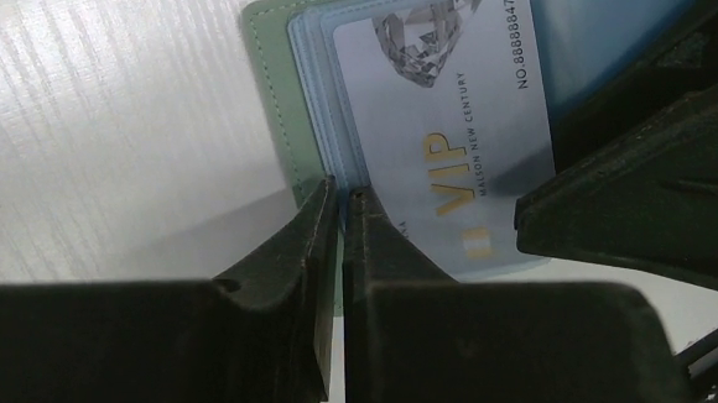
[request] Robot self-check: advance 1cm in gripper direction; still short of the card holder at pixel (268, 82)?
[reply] Yes
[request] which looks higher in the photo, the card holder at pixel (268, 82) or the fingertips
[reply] The card holder at pixel (268, 82)
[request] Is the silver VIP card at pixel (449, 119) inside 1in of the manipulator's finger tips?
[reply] No
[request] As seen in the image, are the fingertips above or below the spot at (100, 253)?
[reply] Above
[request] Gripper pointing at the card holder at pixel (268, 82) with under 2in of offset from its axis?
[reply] Yes
